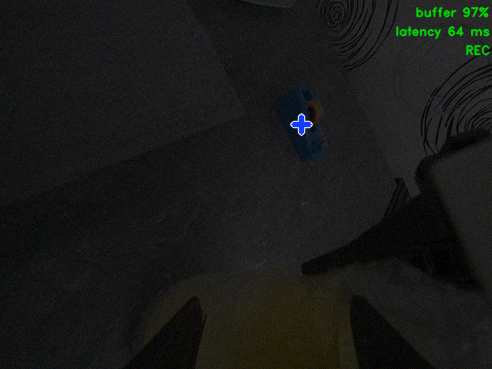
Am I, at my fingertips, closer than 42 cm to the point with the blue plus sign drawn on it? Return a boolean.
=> True
